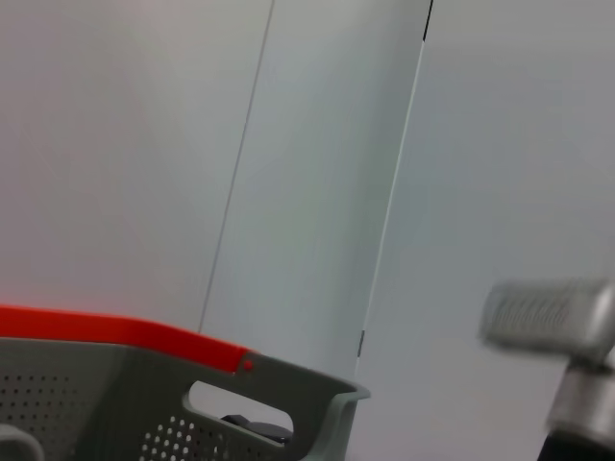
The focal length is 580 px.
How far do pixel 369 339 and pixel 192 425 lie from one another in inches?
19.29

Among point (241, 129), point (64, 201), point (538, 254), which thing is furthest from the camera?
point (538, 254)

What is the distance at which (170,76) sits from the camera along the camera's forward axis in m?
0.541

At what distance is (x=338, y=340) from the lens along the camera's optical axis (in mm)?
895

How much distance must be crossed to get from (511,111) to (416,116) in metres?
0.149

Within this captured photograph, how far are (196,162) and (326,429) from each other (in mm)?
323

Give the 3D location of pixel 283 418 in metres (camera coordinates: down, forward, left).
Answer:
(0.251, 0.801, 0.024)

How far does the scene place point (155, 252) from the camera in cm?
55.9

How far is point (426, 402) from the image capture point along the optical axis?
2.925 ft

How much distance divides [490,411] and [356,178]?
0.390 m

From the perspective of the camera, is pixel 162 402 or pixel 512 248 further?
pixel 512 248

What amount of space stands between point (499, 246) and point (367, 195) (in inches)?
8.31

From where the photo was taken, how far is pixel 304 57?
2.351ft

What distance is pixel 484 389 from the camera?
858 millimetres

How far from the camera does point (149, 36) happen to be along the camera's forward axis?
51.4 centimetres

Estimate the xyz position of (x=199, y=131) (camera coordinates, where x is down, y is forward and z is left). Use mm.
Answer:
(-103, 584, 102)

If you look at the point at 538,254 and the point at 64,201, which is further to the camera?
the point at 538,254

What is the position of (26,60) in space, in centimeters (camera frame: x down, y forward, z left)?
(-12.5, 42.7, 19.8)

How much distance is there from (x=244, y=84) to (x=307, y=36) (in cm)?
13.6

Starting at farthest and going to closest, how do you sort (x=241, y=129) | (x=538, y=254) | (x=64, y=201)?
(x=538, y=254) → (x=241, y=129) → (x=64, y=201)

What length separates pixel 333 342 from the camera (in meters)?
0.884

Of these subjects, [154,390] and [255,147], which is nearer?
[154,390]

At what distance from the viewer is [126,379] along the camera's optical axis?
52.3cm
